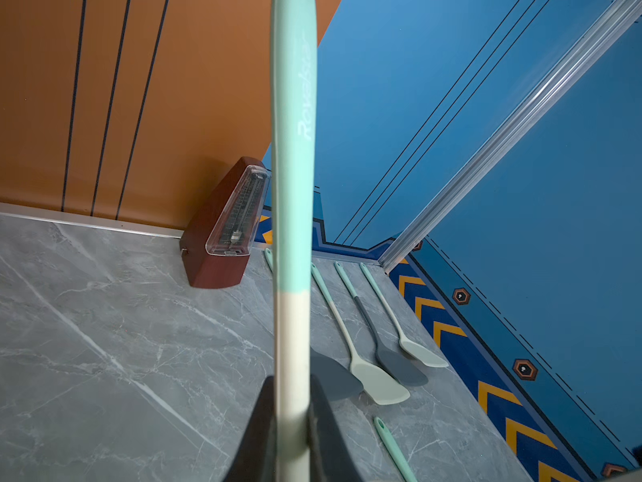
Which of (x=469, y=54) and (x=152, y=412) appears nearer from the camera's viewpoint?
(x=152, y=412)

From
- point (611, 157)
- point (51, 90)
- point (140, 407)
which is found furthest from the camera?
point (611, 157)

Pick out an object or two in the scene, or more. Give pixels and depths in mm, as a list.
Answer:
- mint handle (294, 167): 58 mm

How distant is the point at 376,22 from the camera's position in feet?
1.399

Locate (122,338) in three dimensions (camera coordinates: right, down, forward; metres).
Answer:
(-0.240, 0.110, 0.301)

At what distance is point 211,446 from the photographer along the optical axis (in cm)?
28.8

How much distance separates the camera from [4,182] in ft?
1.066

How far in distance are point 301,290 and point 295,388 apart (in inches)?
0.92

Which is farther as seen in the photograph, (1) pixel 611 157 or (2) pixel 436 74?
(1) pixel 611 157

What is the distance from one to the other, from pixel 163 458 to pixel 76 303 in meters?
0.195

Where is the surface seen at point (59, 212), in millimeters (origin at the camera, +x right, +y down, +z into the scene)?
(-392, -40, 364)

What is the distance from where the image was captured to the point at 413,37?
1.554ft

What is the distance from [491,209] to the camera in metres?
0.776

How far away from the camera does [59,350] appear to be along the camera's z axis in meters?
0.259

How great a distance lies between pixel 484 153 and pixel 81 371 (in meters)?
0.927

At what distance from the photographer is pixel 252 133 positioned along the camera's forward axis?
448 mm

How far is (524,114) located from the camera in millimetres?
724

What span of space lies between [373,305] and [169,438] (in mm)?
520
